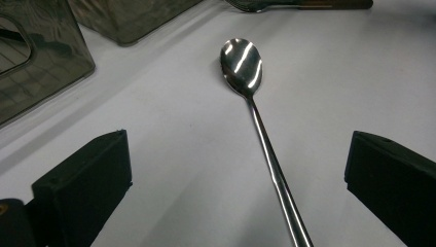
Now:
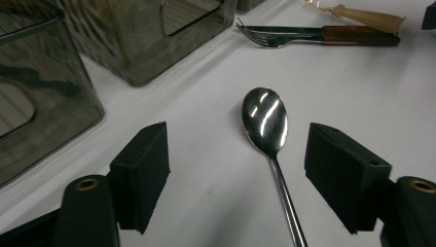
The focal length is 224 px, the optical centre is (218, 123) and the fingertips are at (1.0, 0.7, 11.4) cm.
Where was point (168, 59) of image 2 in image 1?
[153, 22]
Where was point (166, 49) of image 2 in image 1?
[152, 14]
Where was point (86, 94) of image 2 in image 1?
[79, 51]
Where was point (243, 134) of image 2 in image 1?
[222, 80]
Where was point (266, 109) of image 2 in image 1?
[241, 52]
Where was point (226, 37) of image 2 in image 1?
[209, 4]
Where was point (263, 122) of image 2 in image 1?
[239, 64]
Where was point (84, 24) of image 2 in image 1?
out of view
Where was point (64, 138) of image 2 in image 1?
[58, 86]
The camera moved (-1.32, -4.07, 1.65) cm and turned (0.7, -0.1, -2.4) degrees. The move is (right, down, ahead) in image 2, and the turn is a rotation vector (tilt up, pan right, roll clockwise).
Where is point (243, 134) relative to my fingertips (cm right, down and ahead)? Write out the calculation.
Same point in image 1: (222, 80)
Lens distortion: small
With the camera's turn undone = (222, 80) rotated by (-0.7, 0.1, 2.4) degrees = (224, 83)
Parallax in y = 83 - 134 = -51 px
Pixels from centre = 83 - 123 = -40 px
Depth = (focal length · move down - pixels from centre · move ahead) / parallax = (224 · (-4.07) - (-40) · 1.65) / (-51) = (-911.68 - (-66)) / (-51) = -845.68 / (-51) = 16.6 cm
Right of the camera = (x - centre x) · depth / focal length = (243 - 218) · 16.6 / 224 = 1.9 cm
Down from the camera = (y - centre y) · depth / focal length = (134 - 123) · 16.6 / 224 = 0.8 cm
Offset = (right, down, depth) - fingertips = (1.9, 0.8, 16.6) - (1.0, 0.7, 11.4) = (0.9, 0.1, 5.2) cm
Between the fingers? no
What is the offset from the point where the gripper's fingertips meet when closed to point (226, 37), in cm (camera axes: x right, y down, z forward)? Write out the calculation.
Same point in image 1: (209, 4)
Lens distortion: small
With the camera's turn undone = (209, 4) rotated by (-0.7, 0.1, 2.4) degrees = (214, 7)
Parallax in y = 7 - 37 = -30 px
Pixels from centre = 7 - 123 = -116 px
Depth = (focal length · move down - pixels from centre · move ahead) / parallax = (224 · (-4.07) - (-116) · 1.65) / (-30) = (-911.68 - (-191.4)) / (-30) = -720.28 / (-30) = 24.0 cm
Right of the camera = (x - centre x) · depth / focal length = (226 - 218) · 24.0 / 224 = 0.9 cm
Down from the camera = (y - centre y) · depth / focal length = (37 - 123) · 24.0 / 224 = -9.2 cm
Offset = (right, down, depth) - fingertips = (0.9, -9.2, 24.0) - (1.0, 0.7, 11.4) = (-0.1, -9.9, 12.6) cm
Between the fingers? no
